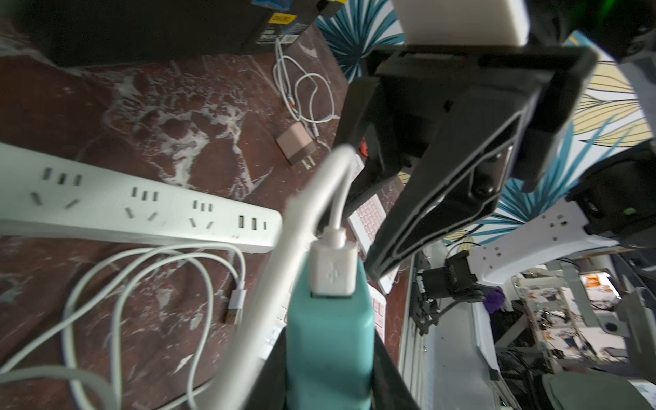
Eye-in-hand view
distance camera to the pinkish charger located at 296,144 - 0.321 meters
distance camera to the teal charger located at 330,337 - 0.063 meters
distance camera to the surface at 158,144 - 0.212 meters
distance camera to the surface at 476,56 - 0.099 meters
